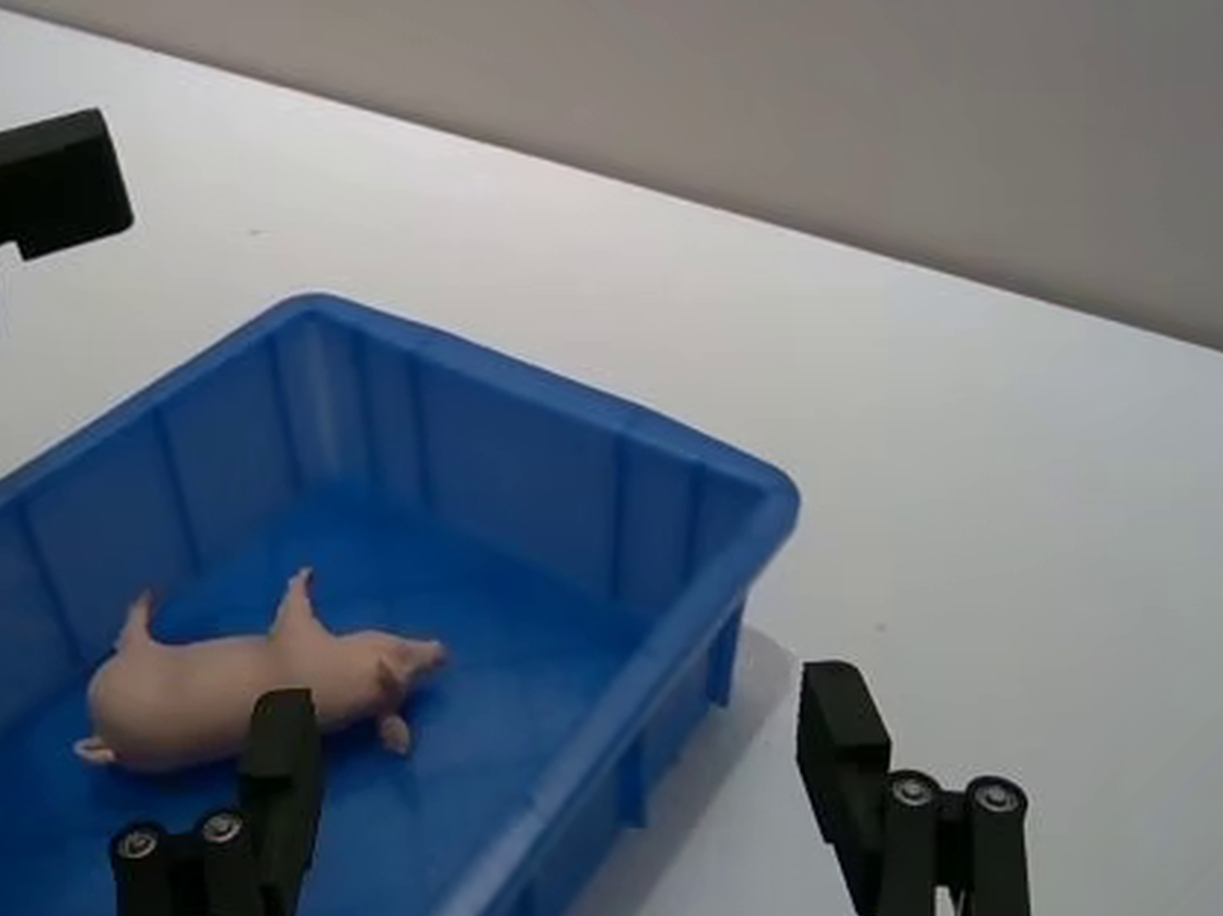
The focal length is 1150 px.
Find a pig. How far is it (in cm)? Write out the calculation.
Position in the image: (170, 704)
Edges: (92, 681), (445, 655)
Span in the image = √((445 - 92)² + (681 - 655)²) = 354 px
Real span ≈ 9.3 cm
Distance = focal length × real span / span in the image = 1150 × 9.3 / 354 = 30.2 cm
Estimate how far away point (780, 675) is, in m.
0.340
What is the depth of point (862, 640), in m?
0.350
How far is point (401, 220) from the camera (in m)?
0.559
